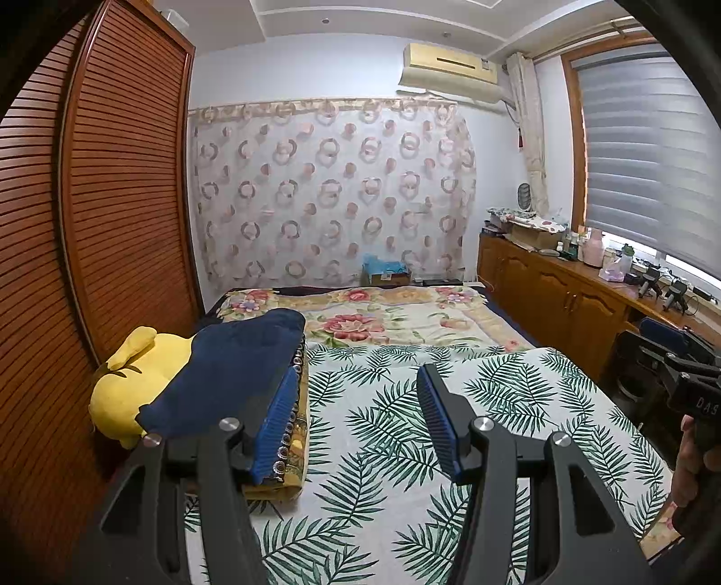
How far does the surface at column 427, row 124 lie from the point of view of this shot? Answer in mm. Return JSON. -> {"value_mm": 1830}
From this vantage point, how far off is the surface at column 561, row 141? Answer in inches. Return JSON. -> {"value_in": 56.1}
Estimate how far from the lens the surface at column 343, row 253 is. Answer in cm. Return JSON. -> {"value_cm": 215.5}
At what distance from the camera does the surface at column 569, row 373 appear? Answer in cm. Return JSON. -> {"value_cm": 42.1}
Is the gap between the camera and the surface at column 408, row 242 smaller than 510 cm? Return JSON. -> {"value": true}
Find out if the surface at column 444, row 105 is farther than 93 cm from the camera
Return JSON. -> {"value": true}
